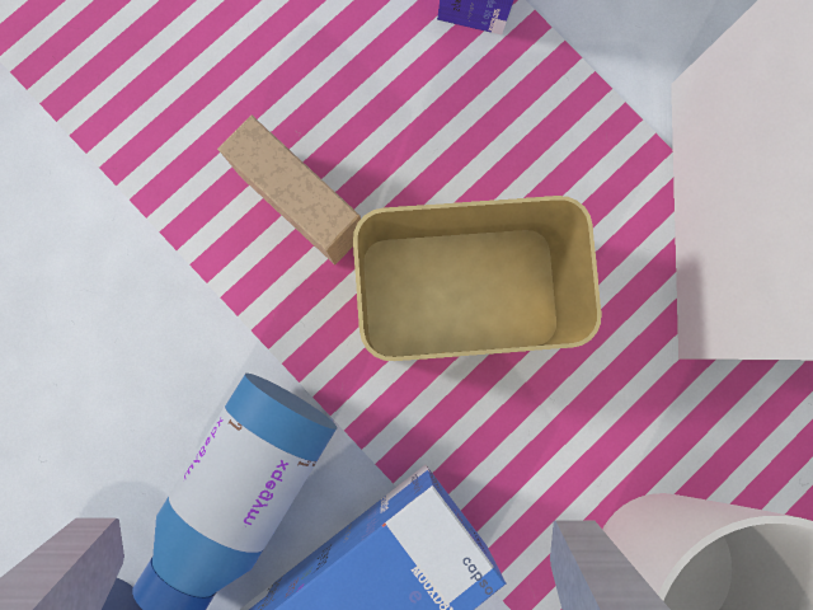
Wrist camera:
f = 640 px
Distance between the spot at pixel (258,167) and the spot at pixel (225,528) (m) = 0.140 metres
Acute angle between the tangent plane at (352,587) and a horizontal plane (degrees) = 0 degrees
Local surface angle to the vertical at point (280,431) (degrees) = 78 degrees
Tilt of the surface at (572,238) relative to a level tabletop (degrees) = 90 degrees
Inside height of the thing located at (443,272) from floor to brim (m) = 0.058 metres
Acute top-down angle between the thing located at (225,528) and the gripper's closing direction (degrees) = 59 degrees
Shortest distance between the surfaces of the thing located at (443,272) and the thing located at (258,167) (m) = 0.004 metres
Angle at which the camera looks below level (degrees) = 85 degrees
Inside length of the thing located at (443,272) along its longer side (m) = 0.086 metres
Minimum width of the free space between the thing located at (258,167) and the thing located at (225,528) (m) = 0.060 metres
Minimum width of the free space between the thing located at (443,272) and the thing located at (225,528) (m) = 0.034 metres
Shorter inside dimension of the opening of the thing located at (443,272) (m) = 0.054 metres
